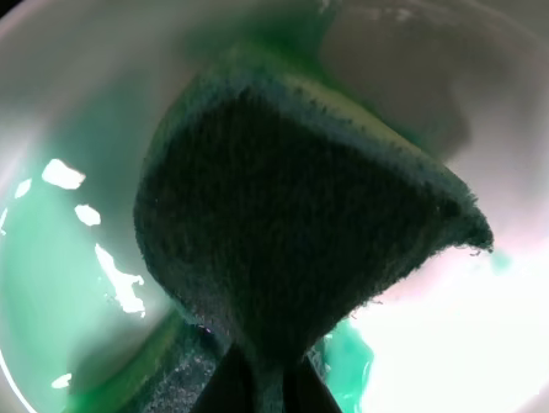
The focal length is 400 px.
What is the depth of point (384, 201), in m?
0.088
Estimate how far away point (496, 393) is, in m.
0.130
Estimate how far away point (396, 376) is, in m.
0.123
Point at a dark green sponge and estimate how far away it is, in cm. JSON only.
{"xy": [297, 207], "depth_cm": 8.5}
